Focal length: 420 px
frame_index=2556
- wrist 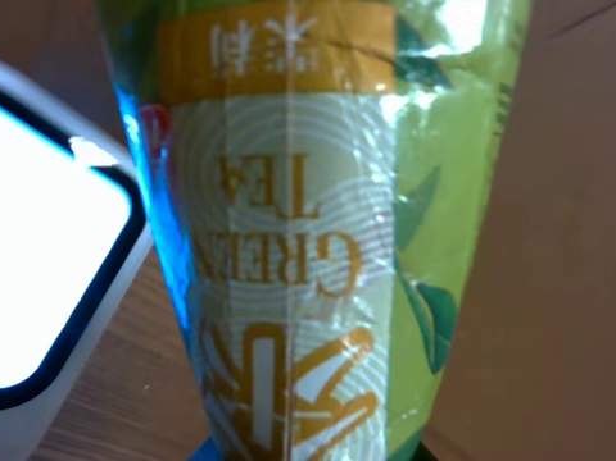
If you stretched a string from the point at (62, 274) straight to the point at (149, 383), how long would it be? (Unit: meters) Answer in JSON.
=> {"result_m": 0.12}
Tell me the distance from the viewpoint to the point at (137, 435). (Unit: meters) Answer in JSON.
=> {"result_m": 0.21}
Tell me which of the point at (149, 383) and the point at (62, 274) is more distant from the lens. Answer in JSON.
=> {"result": "point at (149, 383)"}
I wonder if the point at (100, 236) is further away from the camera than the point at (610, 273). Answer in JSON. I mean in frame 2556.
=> {"result": false}
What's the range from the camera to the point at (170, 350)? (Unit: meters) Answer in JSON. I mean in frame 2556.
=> {"result_m": 0.24}
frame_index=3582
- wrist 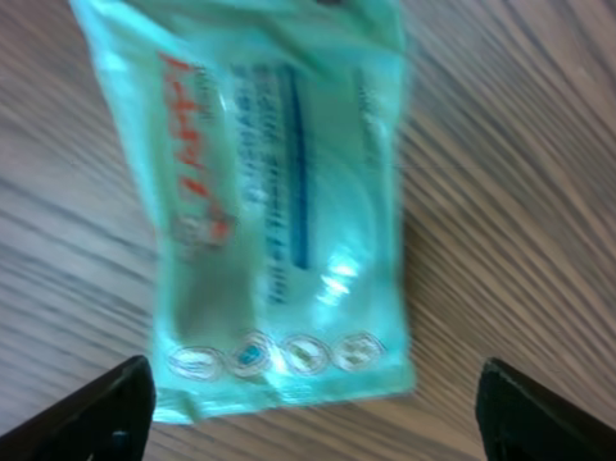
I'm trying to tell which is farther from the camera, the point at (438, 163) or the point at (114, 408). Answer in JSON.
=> {"result": "point at (438, 163)"}
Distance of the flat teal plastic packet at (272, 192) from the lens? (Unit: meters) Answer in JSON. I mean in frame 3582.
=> {"result_m": 0.12}
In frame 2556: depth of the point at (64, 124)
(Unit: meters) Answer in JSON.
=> {"result_m": 0.14}
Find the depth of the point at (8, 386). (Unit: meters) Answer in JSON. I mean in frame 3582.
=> {"result_m": 0.15}
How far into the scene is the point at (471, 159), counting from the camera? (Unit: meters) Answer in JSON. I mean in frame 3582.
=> {"result_m": 0.13}
